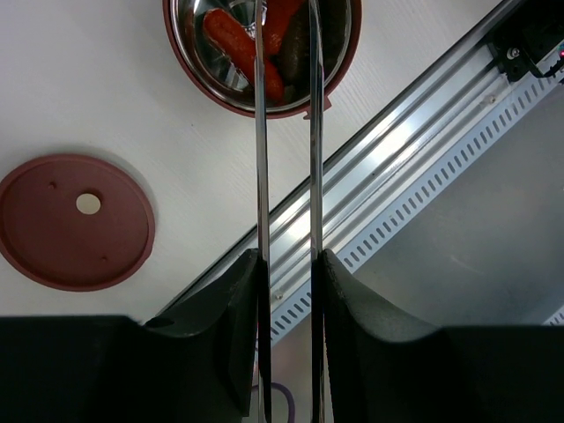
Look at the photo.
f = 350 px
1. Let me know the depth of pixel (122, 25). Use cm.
30 centimeters.
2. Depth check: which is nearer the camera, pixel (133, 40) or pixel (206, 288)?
Pixel (206, 288).
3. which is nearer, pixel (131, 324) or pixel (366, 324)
Pixel (131, 324).
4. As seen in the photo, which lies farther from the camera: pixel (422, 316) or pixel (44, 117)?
Pixel (422, 316).
